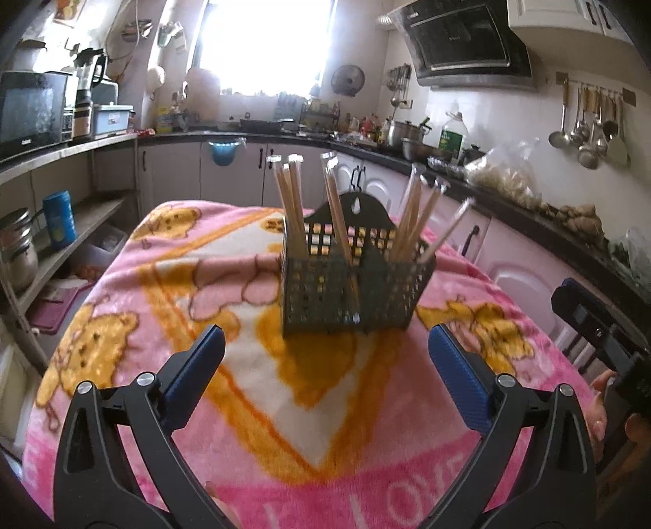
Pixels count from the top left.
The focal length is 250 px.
* **nearer item, the spot at x=457, y=108 vs the spot at x=212, y=228:** spot at x=212, y=228
* **the spot at x=174, y=246 or the spot at x=388, y=369 farther away:** spot at x=174, y=246
* **range to the spot at x=396, y=53 (centimeters):** 155.6
* **depth reading for the spot at x=196, y=426 (centimeters):** 16.6
* **the spot at x=293, y=449 z distance from camera (centimeters):** 16.9
* **spatial distance the spot at x=174, y=246 to the spot at x=457, y=108 (centimeters):** 157.3
